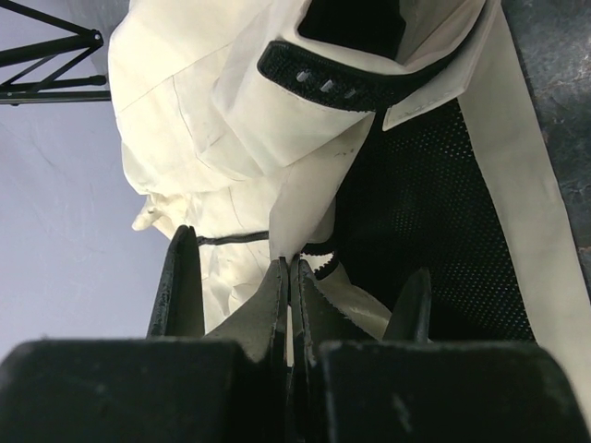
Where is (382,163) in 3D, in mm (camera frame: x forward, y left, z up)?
(211, -46, 31)

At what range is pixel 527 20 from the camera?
0.130 meters

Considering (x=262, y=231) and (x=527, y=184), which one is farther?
(x=262, y=231)

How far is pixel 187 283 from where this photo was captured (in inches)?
5.58

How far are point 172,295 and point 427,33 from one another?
0.137 m

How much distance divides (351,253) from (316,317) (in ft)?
0.587

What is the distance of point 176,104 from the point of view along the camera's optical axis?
34.6 centimetres

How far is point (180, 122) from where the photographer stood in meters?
0.358

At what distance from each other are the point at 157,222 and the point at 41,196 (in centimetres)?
27.7

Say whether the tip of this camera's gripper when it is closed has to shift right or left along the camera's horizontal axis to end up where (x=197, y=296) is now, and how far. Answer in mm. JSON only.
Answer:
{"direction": "left", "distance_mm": 37}

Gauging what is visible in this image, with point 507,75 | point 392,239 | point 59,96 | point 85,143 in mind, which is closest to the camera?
point 507,75

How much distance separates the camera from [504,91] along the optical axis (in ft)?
0.476

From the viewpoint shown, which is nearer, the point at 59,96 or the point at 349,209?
the point at 349,209

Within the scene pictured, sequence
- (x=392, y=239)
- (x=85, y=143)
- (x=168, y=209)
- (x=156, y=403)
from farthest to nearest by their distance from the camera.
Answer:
(x=85, y=143) > (x=168, y=209) > (x=392, y=239) > (x=156, y=403)

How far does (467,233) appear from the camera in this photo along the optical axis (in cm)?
18.5

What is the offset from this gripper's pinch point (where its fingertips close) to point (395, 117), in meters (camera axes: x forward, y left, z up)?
(0.032, -0.047, 0.065)

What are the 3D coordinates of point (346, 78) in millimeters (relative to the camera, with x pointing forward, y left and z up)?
(131, -17, 47)

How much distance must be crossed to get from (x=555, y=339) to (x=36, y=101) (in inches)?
22.33

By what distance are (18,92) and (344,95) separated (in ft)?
1.729

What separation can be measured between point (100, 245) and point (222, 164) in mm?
614

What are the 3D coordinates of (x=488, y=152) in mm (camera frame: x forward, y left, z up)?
(160, -78, 28)

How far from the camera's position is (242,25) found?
262 millimetres

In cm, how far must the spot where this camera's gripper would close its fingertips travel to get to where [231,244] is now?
27.7

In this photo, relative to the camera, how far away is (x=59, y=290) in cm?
78.3

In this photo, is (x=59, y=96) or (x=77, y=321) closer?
(x=59, y=96)

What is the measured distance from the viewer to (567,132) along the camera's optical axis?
135 mm

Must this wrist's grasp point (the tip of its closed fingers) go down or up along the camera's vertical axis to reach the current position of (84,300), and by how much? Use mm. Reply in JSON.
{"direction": "down", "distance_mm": 143}
